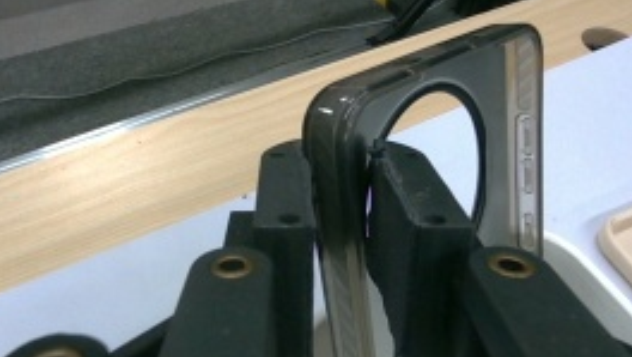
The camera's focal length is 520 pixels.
The case at (x=506, y=99) or the spot at pixel (x=104, y=49), farther from camera?
=> It would be the spot at pixel (x=104, y=49).
I want to know how far the spot at pixel (x=10, y=49) is from the camera. Report lengths in centimetres. Roughly is fine.
=> 139 centimetres, roughly.
What depth does the camera see the spot at pixel (x=343, y=226) at in centimetres? Roughly is fine.
=> 10 centimetres from the camera.
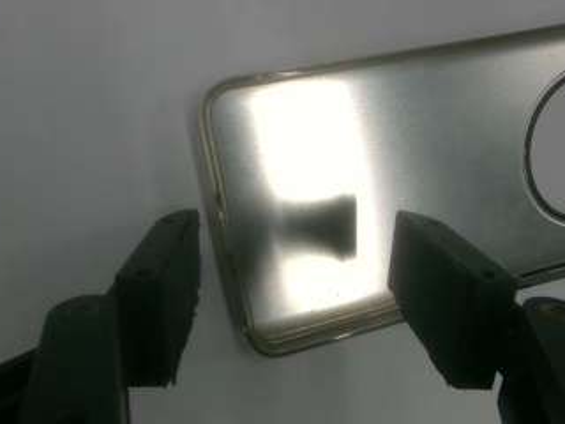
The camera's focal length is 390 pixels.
The dark phone case at (x=382, y=166) or the spot at pixel (x=119, y=304), farther from camera?
=> It would be the dark phone case at (x=382, y=166).
I want to know how far the spot at pixel (x=241, y=200) is from the camera. Report lengths in centimetres. Roughly is fine.
=> 11 centimetres, roughly.
What depth does the camera see the spot at pixel (x=458, y=92) at in centimetres? Roughly is fine.
=> 13 centimetres from the camera.
